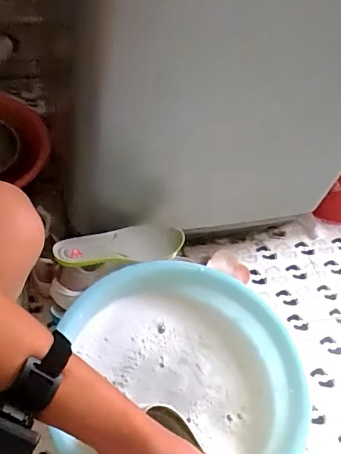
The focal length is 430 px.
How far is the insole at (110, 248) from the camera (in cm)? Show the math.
Opposite edges: (52, 255), (185, 238)
True size ≈ 22.8 cm
Size in the image = √((185 − 52)² + (255 − 238)²) = 134 px
Depth = focal length × true size ÷ size in the image = 430 × 22.8 ÷ 134 = 73.2 cm
